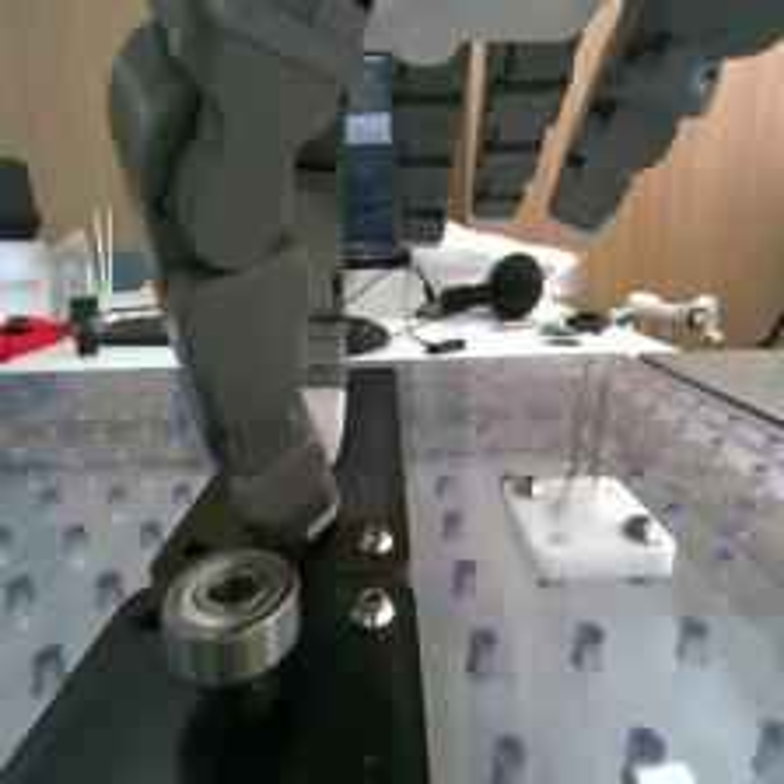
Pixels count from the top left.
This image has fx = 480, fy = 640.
Is the width of the metal bearing @ [232, 652] above 6 centimetres? Return JSON.
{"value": false}
